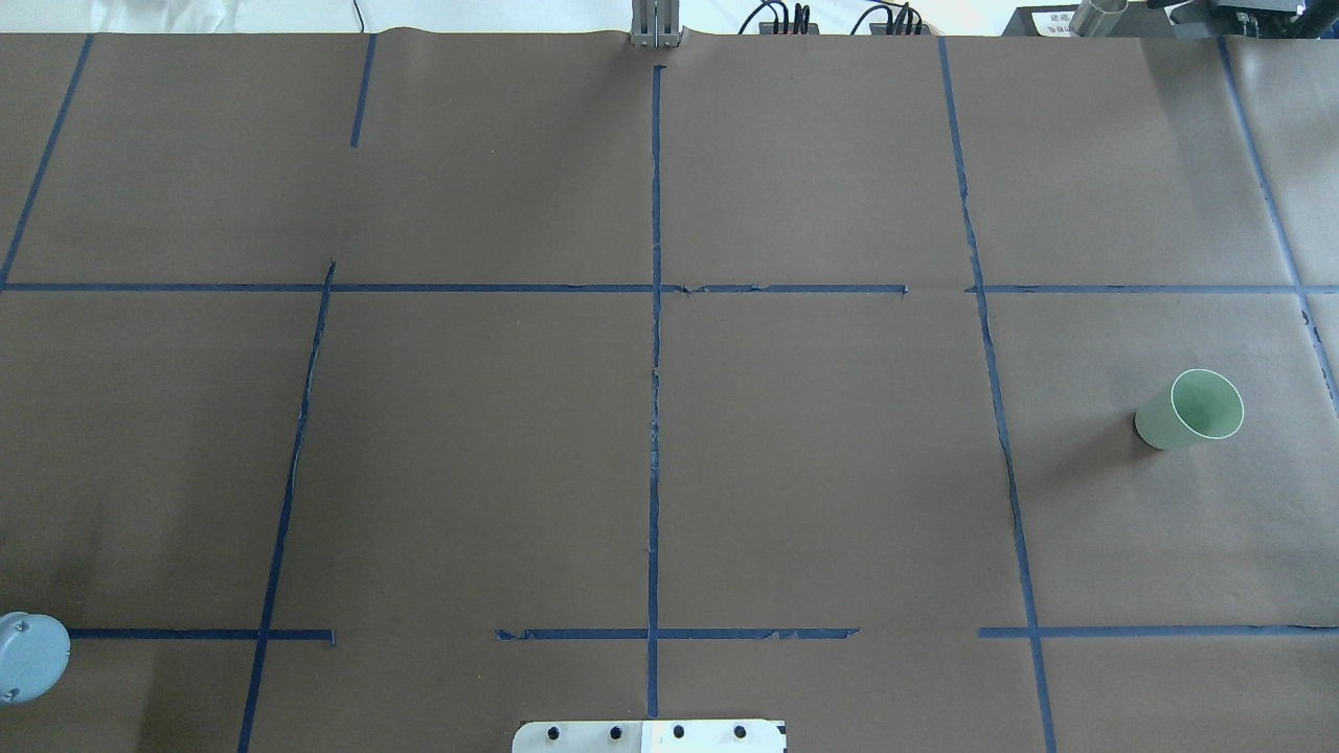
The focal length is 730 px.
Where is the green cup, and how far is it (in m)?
(1201, 403), 0.807 m
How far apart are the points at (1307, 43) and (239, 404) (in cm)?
150.1
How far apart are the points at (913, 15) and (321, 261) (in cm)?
94.5
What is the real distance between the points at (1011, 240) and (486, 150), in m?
0.690
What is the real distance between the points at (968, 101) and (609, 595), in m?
0.803
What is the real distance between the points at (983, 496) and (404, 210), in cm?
77.9
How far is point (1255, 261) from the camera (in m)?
0.917
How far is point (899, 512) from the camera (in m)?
0.802
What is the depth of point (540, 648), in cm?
74.9
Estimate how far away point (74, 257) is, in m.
0.899
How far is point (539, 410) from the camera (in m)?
0.842
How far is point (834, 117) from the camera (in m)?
0.988
